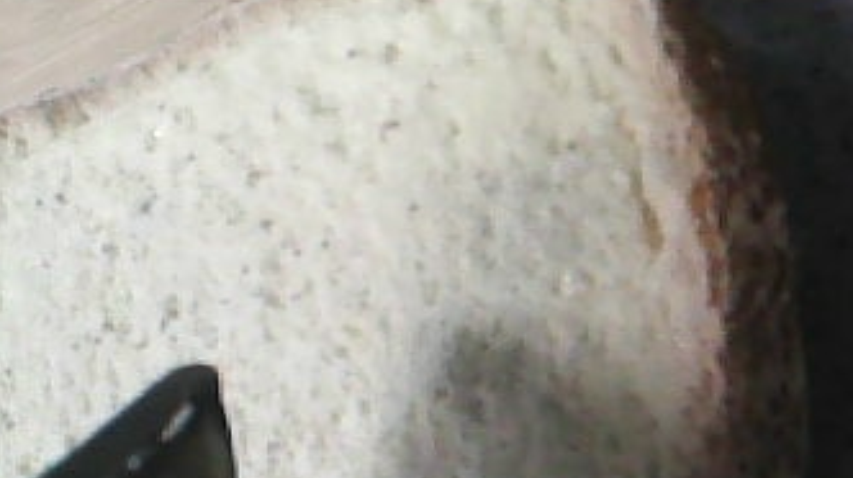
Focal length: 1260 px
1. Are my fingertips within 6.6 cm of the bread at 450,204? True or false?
True
